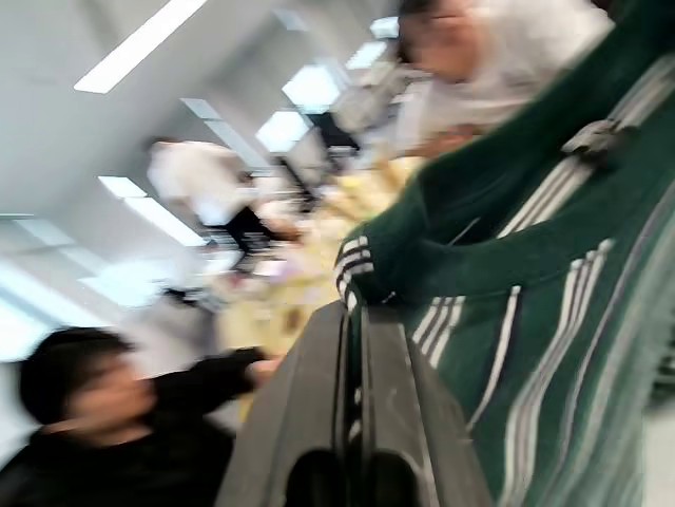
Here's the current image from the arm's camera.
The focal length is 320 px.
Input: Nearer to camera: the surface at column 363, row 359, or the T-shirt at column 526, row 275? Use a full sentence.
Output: For the surface at column 363, row 359 versus the T-shirt at column 526, row 275, closer to the camera is the surface at column 363, row 359.
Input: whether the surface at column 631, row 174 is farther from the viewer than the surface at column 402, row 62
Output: no
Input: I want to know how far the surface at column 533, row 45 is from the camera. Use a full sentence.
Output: The scene depth at the surface at column 533, row 45 is 0.726 meters.
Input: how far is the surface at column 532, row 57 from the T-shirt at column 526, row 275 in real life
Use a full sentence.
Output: The actual distance between the T-shirt at column 526, row 275 and the surface at column 532, row 57 is close to 0.870 meters.
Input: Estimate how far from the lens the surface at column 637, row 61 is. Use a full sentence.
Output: Along the camera's viewing axis, the surface at column 637, row 61 is 0.154 meters out.
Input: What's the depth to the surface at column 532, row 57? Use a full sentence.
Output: The surface at column 532, row 57 sits 0.740 meters from the camera.
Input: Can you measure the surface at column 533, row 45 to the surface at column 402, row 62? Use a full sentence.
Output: The actual distance between the surface at column 533, row 45 and the surface at column 402, row 62 is close to 0.318 meters.
